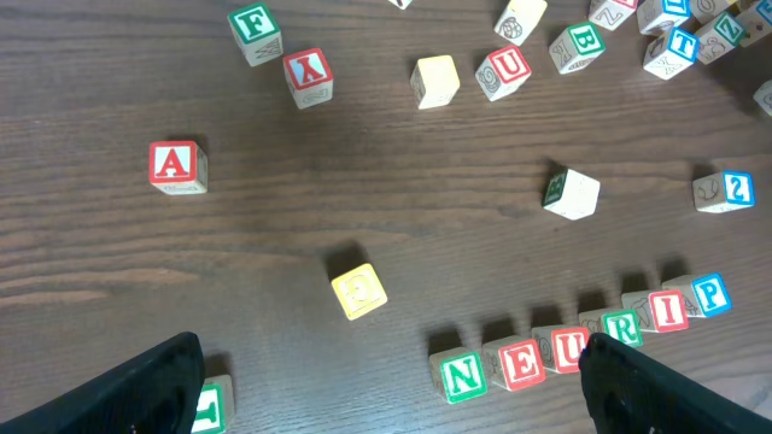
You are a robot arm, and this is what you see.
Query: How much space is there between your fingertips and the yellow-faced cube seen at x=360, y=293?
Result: 17.6 cm
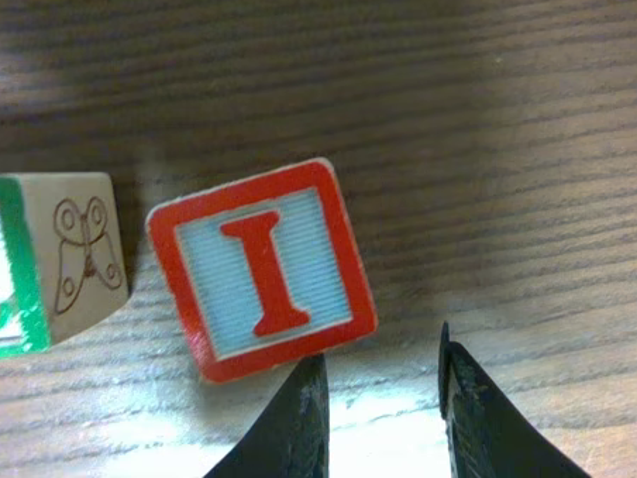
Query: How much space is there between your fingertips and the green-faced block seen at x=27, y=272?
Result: 6.5 cm
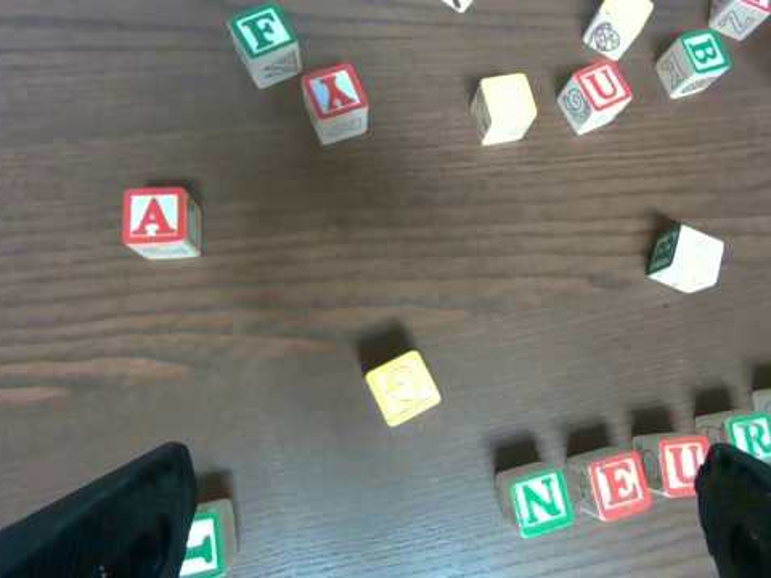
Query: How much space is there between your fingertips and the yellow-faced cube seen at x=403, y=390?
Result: 17.6 cm
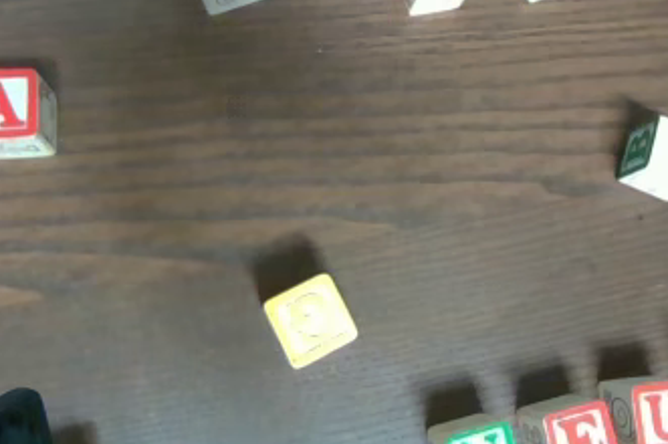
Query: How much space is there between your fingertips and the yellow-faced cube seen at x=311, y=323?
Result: 17.6 cm
